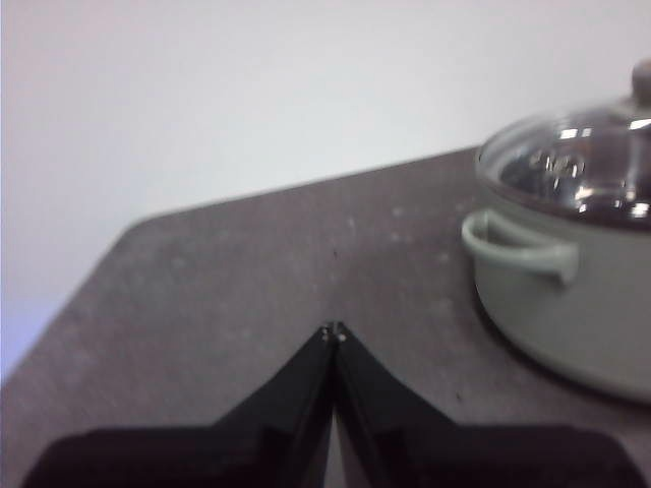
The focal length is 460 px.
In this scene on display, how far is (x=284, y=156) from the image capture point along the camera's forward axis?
785mm

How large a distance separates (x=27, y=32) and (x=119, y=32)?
0.127 m

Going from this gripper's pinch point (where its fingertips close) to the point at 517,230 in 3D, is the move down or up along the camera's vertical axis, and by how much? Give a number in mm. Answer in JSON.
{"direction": "up", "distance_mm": 36}

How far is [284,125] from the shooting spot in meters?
0.762

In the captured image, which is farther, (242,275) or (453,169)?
(453,169)

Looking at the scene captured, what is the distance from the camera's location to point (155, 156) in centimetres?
75.8

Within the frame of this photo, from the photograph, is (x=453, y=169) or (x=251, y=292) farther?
(x=453, y=169)

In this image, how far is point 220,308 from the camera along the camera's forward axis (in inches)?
19.67

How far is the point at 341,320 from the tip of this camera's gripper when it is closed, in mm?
310

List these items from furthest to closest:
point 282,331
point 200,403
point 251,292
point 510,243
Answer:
point 251,292 → point 282,331 → point 200,403 → point 510,243

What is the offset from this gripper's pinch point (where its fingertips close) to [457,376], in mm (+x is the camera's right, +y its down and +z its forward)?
(93, 72, 215)

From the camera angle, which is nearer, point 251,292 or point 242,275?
point 251,292

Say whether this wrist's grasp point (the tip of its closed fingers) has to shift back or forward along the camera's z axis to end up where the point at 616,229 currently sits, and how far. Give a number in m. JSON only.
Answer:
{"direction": "forward", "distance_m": 0.107}

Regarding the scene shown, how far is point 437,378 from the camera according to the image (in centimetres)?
34.9

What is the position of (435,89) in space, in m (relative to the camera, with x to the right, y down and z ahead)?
(0.169, -0.255, 0.763)

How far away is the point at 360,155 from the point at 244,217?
0.765 feet

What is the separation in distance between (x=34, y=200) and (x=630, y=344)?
0.834 meters

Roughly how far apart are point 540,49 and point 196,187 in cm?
60.7

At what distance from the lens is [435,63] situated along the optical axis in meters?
0.743

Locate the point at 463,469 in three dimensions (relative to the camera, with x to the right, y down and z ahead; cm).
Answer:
(1.5, 2.5, 5.2)

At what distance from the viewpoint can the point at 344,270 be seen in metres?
0.517

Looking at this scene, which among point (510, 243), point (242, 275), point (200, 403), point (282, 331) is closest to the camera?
point (510, 243)

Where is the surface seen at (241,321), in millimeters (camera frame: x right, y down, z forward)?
(-93, 78, 468)

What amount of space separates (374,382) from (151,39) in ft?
2.397

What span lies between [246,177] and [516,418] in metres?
0.602

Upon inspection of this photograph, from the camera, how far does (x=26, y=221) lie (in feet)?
2.527

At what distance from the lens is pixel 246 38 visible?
0.697 m
